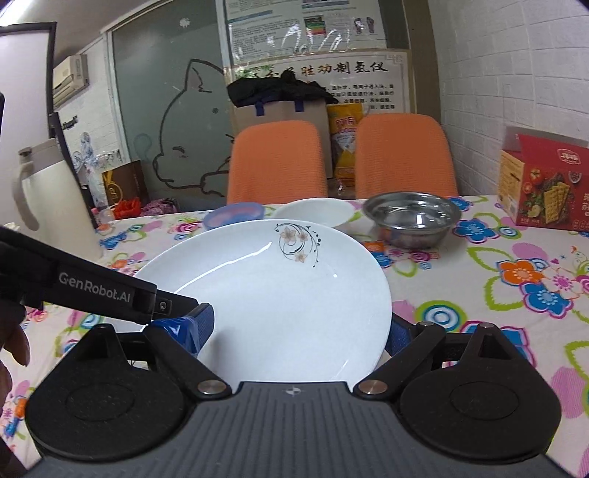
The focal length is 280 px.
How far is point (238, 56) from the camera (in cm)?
118.6
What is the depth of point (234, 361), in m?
0.132
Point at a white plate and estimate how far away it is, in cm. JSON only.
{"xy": [299, 299], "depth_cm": 16.0}
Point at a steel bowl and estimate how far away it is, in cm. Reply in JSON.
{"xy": [409, 220], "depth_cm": 39.0}
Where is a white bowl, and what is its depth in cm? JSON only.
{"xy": [326, 211], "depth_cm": 41.7}
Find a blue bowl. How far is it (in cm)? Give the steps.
Pixel: (240, 211)
Opposite edges: (203, 220), (264, 207)
Apparent span = √((264 - 203)² + (220 - 207)²) = 62 px
True span ≈ 10.1 cm
Distance = focal length · true span / apparent span = 280 · 10.1 / 62 = 45.6 cm
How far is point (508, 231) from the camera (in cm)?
34.8
